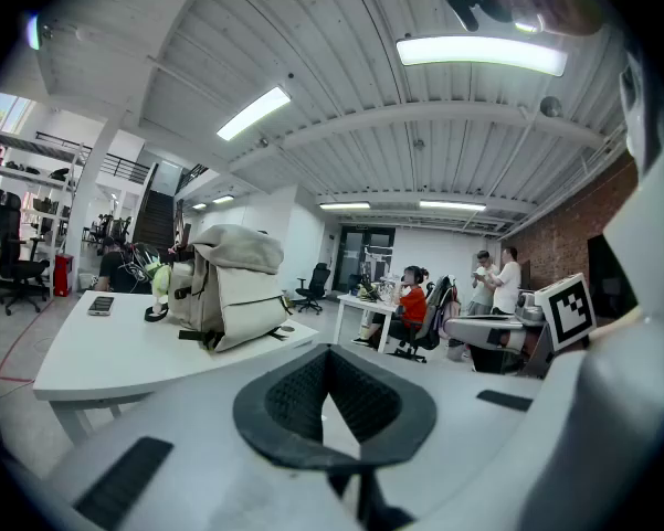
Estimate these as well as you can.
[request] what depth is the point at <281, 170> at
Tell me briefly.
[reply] Maybe 316 centimetres.
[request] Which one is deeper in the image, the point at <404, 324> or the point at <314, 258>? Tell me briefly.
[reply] That would be the point at <314, 258>.
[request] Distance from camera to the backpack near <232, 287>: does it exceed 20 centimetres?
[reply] Yes.
